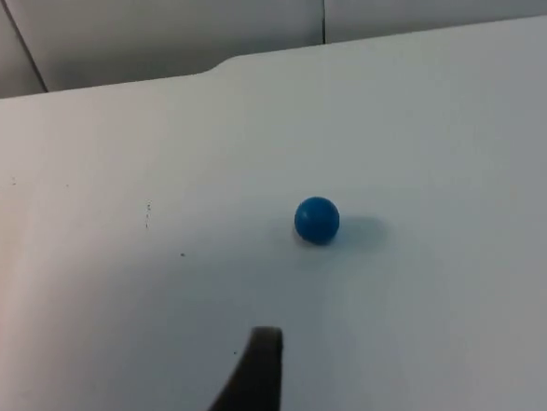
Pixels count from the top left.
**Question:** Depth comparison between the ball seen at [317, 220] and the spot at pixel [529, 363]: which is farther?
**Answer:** The ball seen at [317, 220].

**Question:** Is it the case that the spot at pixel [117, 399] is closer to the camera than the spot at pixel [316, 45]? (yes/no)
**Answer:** Yes.

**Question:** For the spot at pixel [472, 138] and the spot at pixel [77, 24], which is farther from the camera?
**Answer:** The spot at pixel [77, 24].

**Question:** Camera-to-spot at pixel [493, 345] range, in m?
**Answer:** 0.450 metres.

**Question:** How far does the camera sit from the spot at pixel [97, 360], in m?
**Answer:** 0.479 metres.

